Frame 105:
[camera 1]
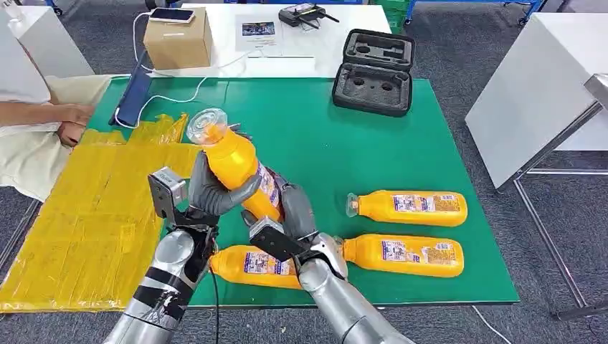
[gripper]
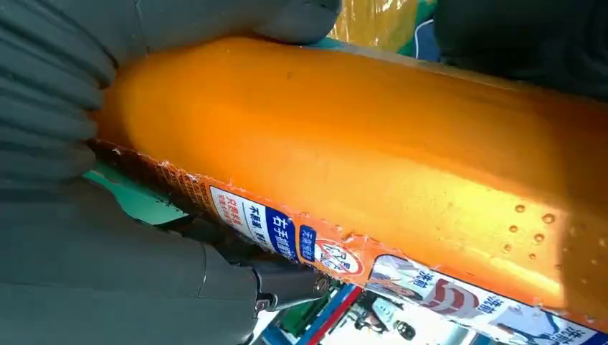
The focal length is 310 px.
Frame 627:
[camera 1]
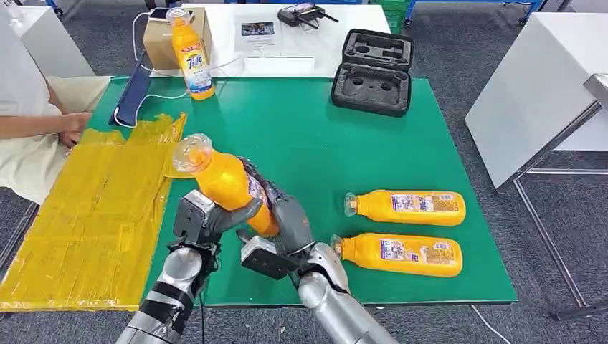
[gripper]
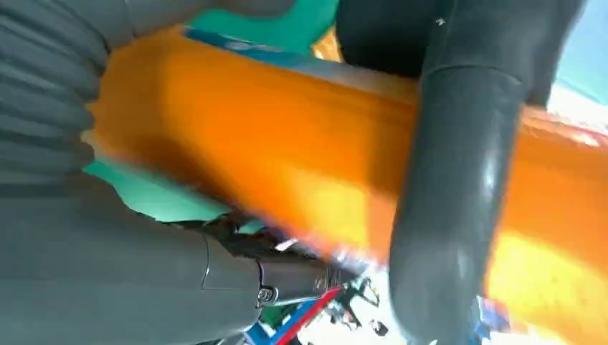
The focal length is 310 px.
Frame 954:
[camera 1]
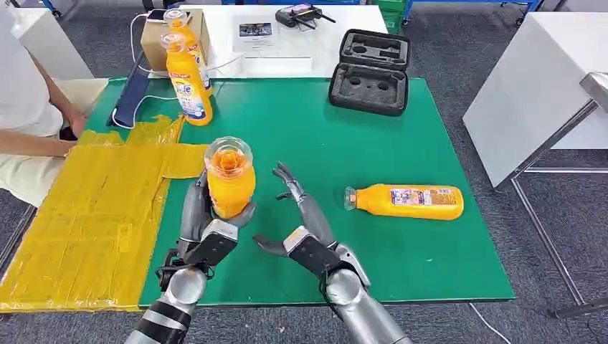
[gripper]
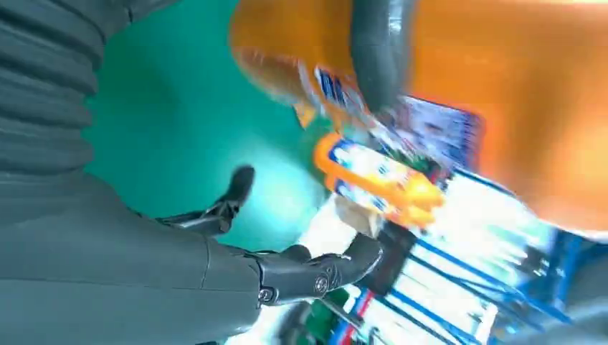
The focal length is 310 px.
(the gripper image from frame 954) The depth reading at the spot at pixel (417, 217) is 65 cm.
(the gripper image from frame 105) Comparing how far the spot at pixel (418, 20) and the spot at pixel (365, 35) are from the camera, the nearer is the spot at pixel (365, 35).
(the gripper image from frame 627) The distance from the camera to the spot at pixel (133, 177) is 35 cm.
